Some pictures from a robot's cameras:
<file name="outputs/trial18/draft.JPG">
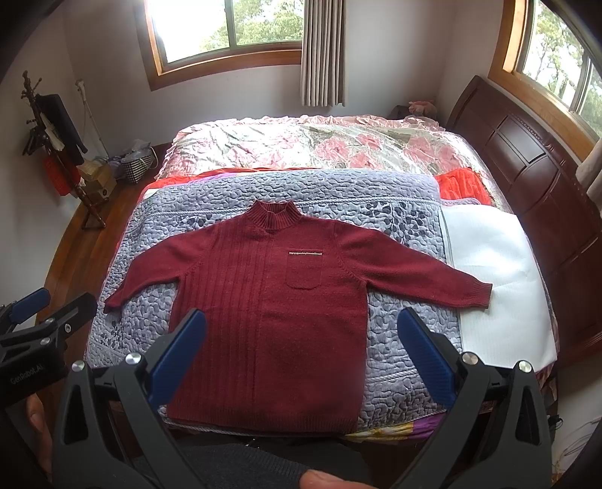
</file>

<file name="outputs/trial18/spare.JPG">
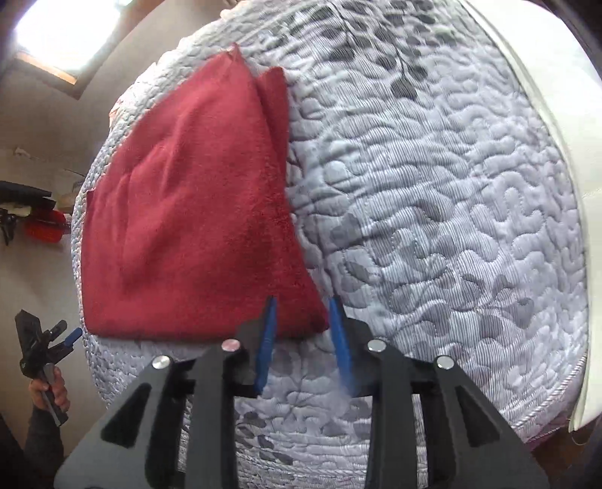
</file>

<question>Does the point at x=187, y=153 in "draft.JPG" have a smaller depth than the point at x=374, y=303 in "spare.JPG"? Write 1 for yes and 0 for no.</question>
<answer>0</answer>
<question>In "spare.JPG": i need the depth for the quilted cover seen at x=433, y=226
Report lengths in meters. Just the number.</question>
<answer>0.16</answer>
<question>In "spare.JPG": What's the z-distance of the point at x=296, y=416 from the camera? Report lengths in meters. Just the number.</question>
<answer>0.19</answer>
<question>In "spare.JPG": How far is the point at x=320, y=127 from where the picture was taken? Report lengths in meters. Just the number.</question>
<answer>0.19</answer>
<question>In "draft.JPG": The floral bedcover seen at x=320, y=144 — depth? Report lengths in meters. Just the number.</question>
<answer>1.23</answer>
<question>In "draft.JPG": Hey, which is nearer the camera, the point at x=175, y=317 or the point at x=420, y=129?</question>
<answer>point at x=175, y=317</answer>
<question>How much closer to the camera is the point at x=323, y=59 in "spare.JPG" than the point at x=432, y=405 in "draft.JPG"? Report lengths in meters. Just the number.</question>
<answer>0.22</answer>
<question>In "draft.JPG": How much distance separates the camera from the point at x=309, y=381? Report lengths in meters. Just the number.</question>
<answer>0.44</answer>
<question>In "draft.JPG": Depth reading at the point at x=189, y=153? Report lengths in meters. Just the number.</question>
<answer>1.21</answer>
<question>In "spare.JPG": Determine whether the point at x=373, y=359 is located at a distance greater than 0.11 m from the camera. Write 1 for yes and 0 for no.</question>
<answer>0</answer>
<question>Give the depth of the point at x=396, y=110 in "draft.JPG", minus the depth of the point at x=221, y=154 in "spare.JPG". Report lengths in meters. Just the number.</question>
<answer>1.49</answer>
